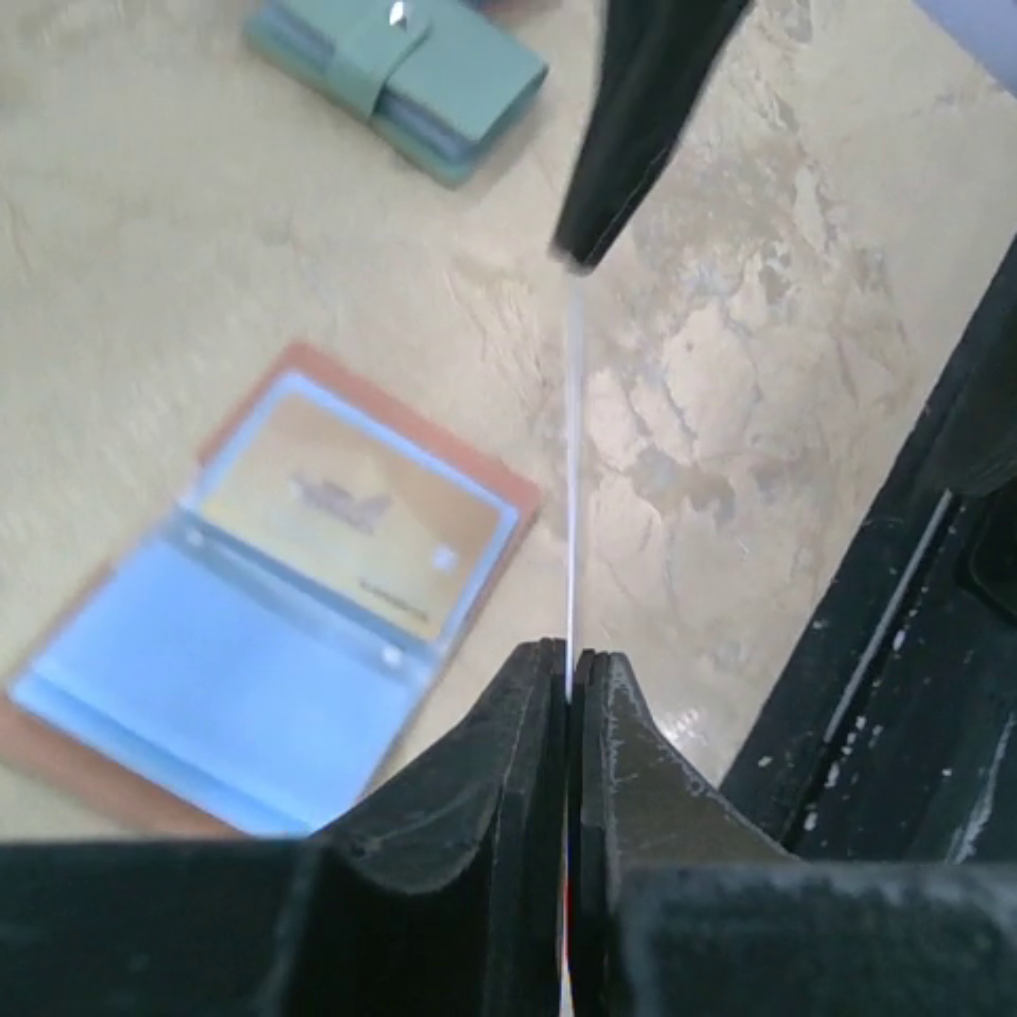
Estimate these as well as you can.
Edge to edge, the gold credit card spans 2 inches.
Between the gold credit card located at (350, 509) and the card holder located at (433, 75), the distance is 7 inches.
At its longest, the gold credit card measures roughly 3 inches.
